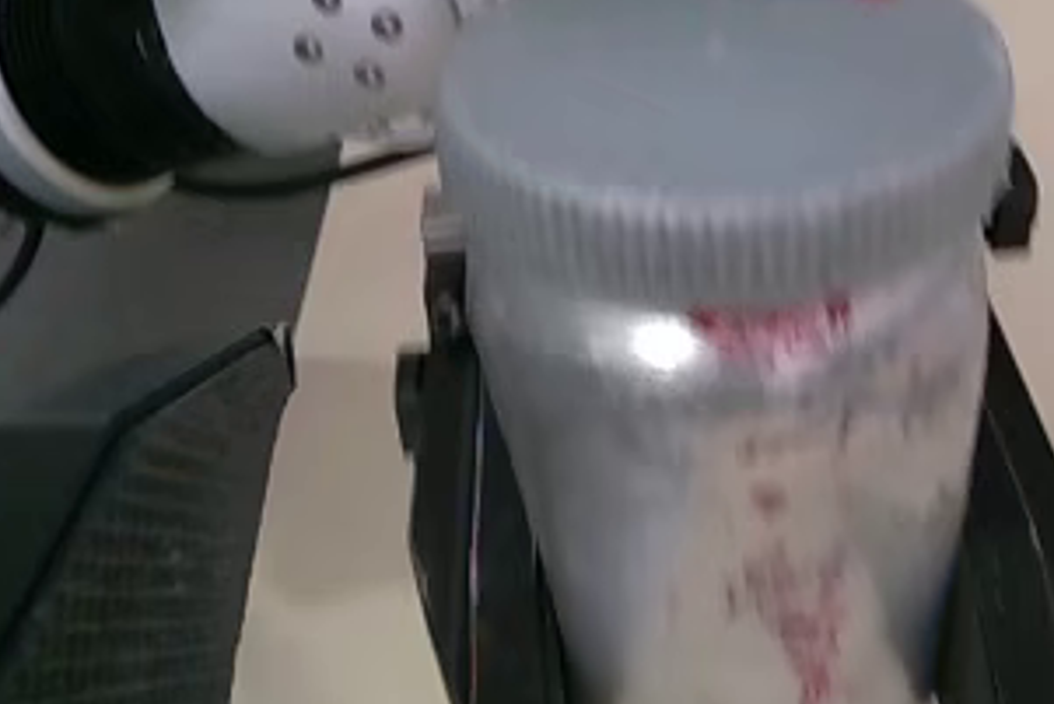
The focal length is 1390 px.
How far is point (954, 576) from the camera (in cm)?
12.8
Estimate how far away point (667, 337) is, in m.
0.095
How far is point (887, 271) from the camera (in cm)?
9.6
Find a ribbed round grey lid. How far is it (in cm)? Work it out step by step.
Location: (684, 173)
Edges: (439, 119), (1010, 119)
Apparent span = 1010 - 439 = 571 px
Physical span ≈ 4.1 cm
Distance from the camera = focal length × physical span / apparent span = 1390 × 4.1 / 571 = 10.0 cm
